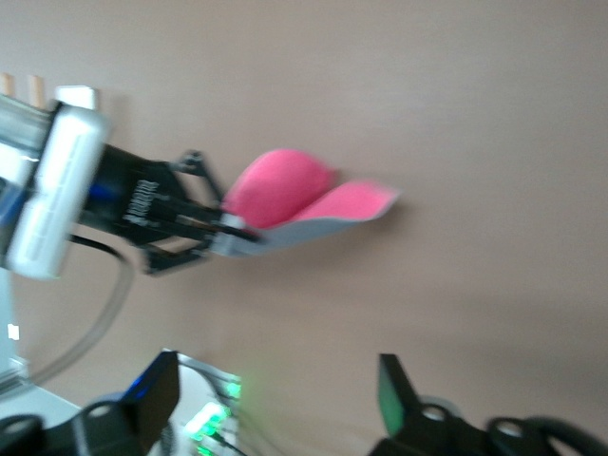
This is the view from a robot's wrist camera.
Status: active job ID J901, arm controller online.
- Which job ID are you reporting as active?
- J901
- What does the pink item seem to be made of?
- It seems to be made of a soft, bendable material, possibly cloth.
- What's the depth of point (174,228) in this frame? No need to be exact.
- The camera is separated from point (174,228) by 353 mm.
- Which one is closer to the lens, point (5,277) or the towel at (295,185), in this image?
- Between point (5,277) and the towel at (295,185), the lens is nearest to the towel at (295,185).
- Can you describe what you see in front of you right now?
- A robot arm reaches in from the left, its black gripper pinching a folded item that is pink on one side and pale grey on the other. Behind it is a plain beige surface, and a cable and some glowing green lights are visible at the lower left. Dark gripper fingers show along the bottom edge, and the picture is somewhat blurry.
- What distance is point (523,105) from the camera at? No need to be exact.
- In camera coordinates, point (523,105) has a depth of 468 mm.
- Which sits closer to the camera, point (312,67) or point (522,26), in this frame?
- The nearer to the camera, of point (312,67) and point (522,26), is point (522,26).
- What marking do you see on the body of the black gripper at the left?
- It has white lettering that appears to read ROBOTIQ.
